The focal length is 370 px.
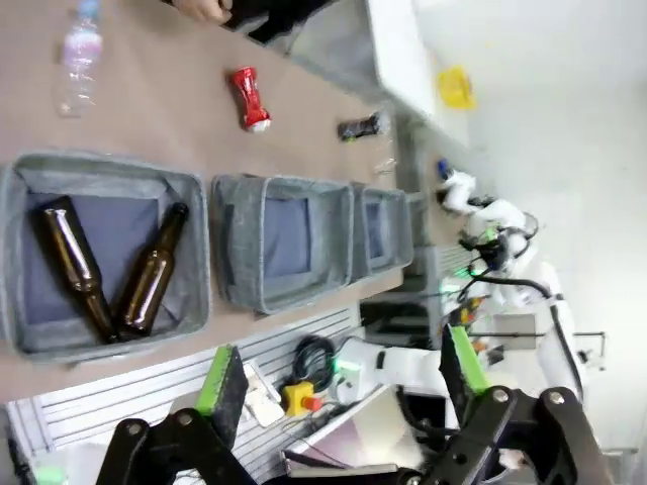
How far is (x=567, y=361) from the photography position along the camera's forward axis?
80.1 cm

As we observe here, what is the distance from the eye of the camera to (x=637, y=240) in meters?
2.411

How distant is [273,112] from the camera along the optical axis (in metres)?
0.728

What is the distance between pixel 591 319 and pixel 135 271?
358.9 cm

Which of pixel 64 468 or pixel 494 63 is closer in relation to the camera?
pixel 64 468

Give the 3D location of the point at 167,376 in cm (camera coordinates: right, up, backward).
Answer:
(-30.2, -24.7, -63.2)

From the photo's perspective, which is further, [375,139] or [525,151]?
[525,151]

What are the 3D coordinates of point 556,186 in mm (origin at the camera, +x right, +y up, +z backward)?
(2130, 566, -2869)

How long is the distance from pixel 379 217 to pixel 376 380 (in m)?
0.483

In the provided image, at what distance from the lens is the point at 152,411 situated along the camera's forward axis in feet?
1.944

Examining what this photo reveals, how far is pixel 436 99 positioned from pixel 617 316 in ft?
8.346

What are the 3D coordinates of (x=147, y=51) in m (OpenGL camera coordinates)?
(-0.282, 0.313, -0.477)

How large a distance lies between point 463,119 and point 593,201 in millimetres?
1441

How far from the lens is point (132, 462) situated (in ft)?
0.250

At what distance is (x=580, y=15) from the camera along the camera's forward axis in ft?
5.214

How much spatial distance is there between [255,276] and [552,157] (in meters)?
3.331

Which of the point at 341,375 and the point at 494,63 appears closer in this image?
the point at 341,375

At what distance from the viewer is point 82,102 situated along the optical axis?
1.294ft

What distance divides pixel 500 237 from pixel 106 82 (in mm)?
1037

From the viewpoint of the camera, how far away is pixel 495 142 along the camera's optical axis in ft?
10.469

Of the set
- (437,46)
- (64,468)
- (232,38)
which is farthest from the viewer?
(437,46)

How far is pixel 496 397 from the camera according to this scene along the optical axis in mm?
89

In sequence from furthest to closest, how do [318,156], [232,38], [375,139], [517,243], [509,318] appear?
[509,318] → [375,139] → [517,243] → [318,156] → [232,38]
